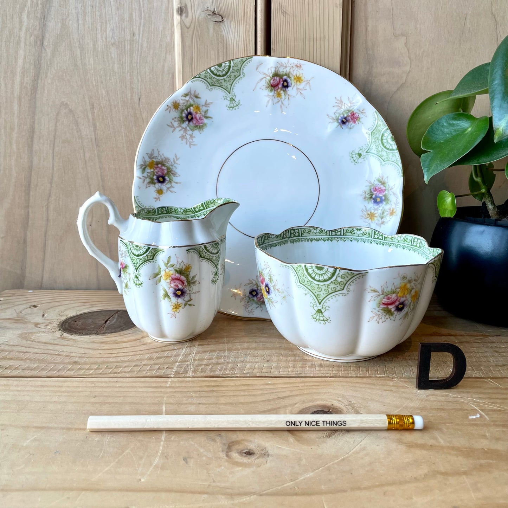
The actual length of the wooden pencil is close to 19 cm.
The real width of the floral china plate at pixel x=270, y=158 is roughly 21 cm.
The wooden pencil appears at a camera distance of 38 cm.
